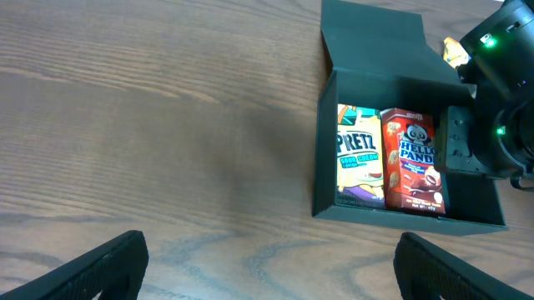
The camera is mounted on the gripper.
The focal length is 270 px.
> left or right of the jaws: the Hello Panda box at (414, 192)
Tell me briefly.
Right, I think.
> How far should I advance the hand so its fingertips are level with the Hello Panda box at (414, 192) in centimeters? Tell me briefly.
That'd be 20.1 centimetres.
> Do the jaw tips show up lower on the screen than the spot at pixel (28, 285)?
No.
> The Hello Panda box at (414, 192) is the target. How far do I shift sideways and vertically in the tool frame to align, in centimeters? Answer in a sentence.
It's 17.6 centimetres right and 11.8 centimetres down in the gripper's frame.
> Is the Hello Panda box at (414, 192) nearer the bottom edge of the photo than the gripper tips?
No.
